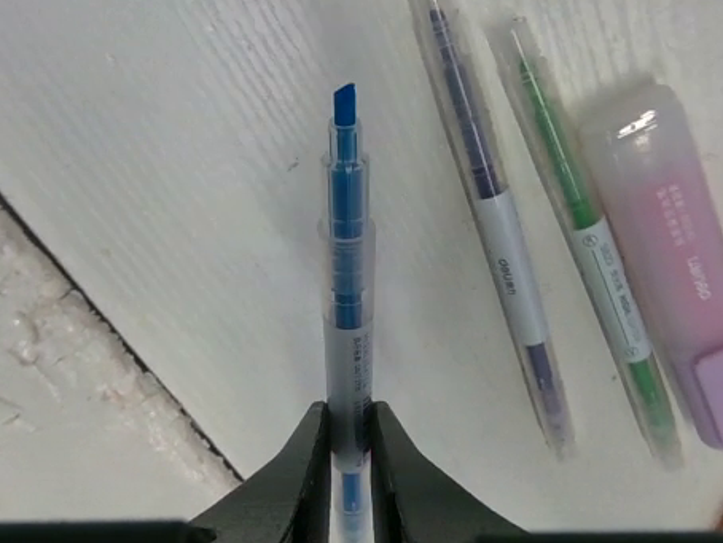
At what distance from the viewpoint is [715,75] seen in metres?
0.150

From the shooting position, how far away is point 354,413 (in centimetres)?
13.5

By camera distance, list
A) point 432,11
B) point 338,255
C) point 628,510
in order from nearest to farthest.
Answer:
point 338,255 → point 432,11 → point 628,510

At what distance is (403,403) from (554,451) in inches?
2.21

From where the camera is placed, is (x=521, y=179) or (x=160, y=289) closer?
(x=521, y=179)

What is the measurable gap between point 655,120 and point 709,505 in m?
0.152

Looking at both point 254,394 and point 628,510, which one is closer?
point 254,394

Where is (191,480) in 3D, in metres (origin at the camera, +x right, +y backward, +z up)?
(-0.061, -0.218, -0.075)

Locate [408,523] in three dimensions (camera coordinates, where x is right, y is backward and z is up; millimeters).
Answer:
(6, -75, -31)

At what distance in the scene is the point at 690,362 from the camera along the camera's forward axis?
17.4 cm

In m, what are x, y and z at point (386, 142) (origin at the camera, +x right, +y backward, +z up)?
(0.006, -0.161, 0.032)

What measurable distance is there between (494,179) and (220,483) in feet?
0.468

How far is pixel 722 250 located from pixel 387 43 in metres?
0.100

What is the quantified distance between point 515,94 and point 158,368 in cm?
13.3

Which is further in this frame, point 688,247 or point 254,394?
point 254,394

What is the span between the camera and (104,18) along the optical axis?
149 mm

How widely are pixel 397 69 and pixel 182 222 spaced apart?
0.071m

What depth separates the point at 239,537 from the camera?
70 mm

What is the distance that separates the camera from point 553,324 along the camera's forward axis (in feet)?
0.609

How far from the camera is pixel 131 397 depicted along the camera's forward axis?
200mm

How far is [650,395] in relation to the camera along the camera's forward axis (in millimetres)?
194

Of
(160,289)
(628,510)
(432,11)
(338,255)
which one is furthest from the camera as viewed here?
(628,510)

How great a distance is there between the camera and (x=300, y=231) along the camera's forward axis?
6.85 inches
